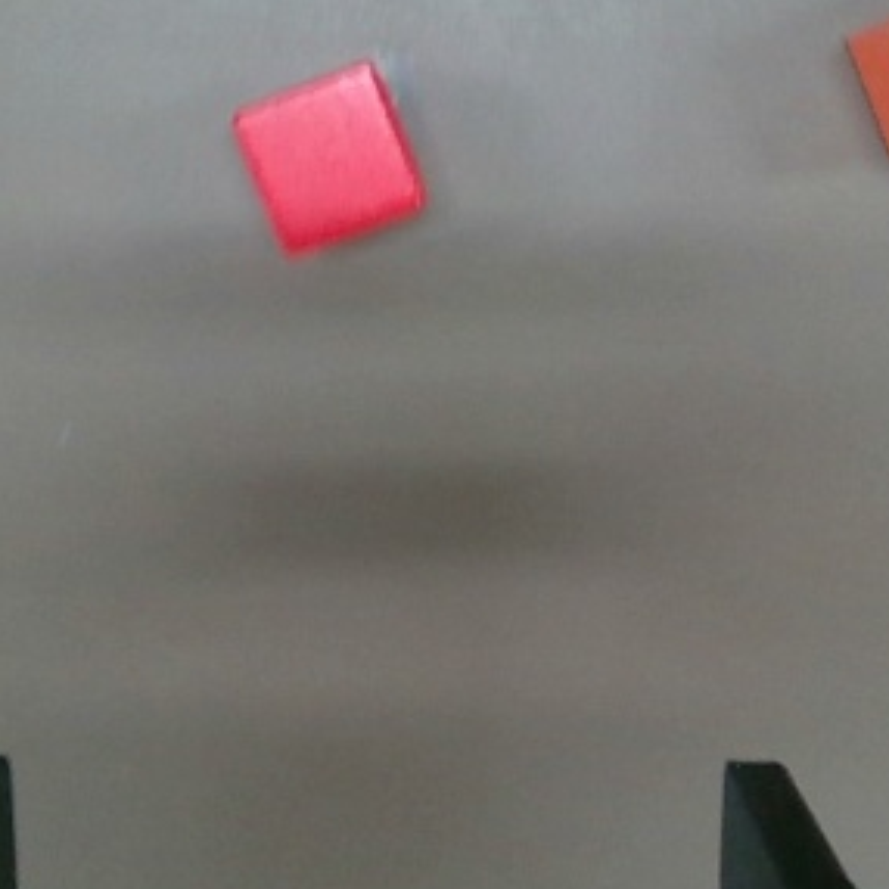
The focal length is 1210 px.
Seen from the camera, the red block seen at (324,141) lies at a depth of 38.6 centimeters.
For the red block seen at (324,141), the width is 5.0 centimeters.
